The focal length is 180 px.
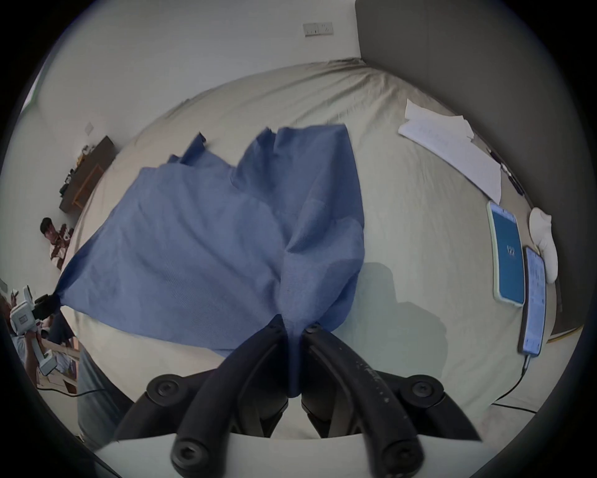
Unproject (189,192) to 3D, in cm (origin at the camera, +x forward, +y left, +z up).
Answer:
(25.0, 18.0, 7.9)

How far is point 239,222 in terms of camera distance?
205mm

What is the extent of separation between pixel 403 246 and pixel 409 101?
1.437 feet

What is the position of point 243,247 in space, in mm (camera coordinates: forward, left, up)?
(186, 60, -9)

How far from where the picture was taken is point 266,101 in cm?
41.4

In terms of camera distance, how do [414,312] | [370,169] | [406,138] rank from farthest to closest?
[406,138], [370,169], [414,312]

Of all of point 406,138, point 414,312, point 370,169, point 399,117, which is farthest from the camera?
point 399,117

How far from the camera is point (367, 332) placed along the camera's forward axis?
13.3 cm

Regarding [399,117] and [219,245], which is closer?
[219,245]

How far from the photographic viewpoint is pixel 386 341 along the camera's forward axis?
0.415ft

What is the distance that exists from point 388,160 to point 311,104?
268 mm

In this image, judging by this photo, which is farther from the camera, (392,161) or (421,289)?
(392,161)

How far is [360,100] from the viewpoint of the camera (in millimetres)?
335

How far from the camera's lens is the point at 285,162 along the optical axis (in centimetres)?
24.7

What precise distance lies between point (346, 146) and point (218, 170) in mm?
216

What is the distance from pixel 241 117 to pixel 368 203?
415 mm

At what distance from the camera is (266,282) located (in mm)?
160

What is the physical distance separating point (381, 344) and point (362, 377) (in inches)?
4.02

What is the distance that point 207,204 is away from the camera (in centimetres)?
23.2

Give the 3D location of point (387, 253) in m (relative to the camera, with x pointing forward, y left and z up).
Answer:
(0.162, -0.088, -0.014)

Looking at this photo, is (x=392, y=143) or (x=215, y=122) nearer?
(x=392, y=143)

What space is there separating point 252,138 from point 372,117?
0.249 metres

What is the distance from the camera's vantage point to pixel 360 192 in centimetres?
19.9
